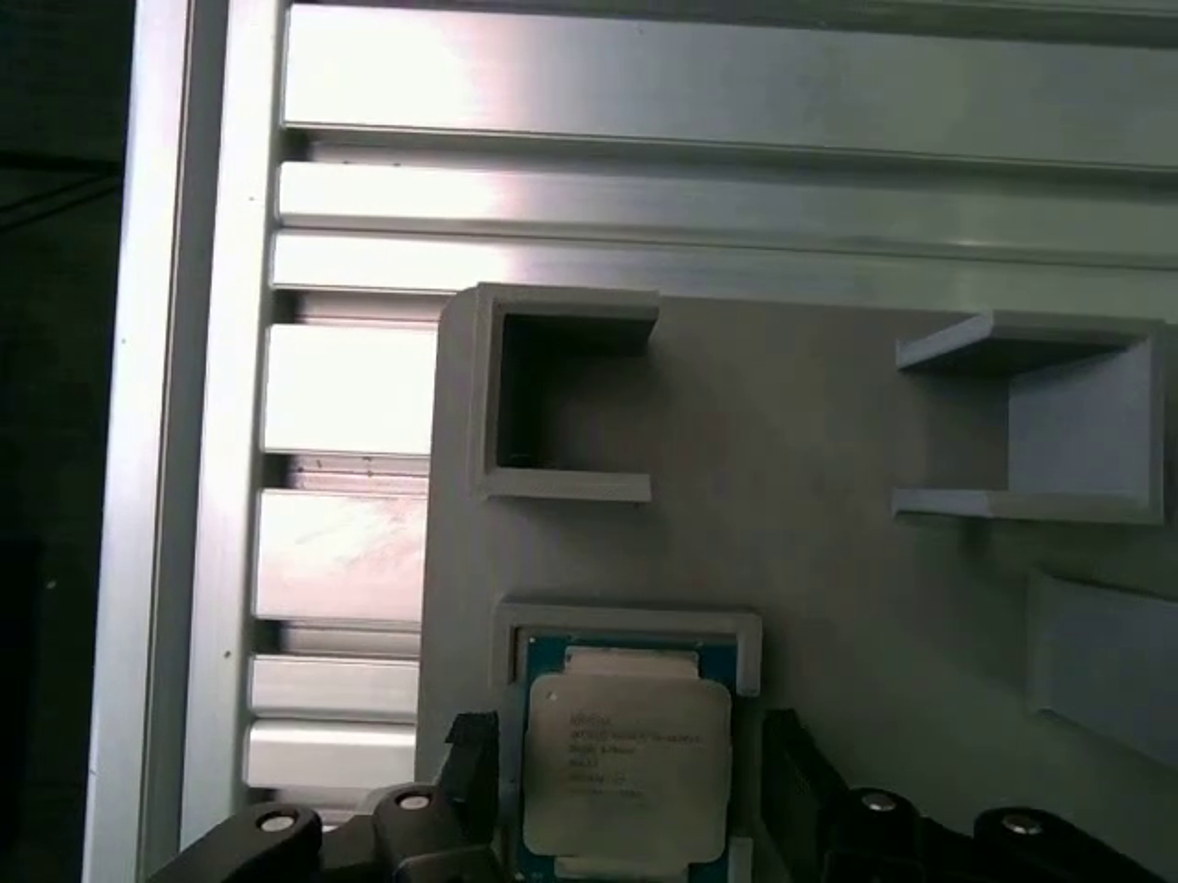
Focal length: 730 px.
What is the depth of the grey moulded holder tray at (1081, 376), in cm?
13.5
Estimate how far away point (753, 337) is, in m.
0.17
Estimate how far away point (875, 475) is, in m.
0.17
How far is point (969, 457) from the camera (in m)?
0.17
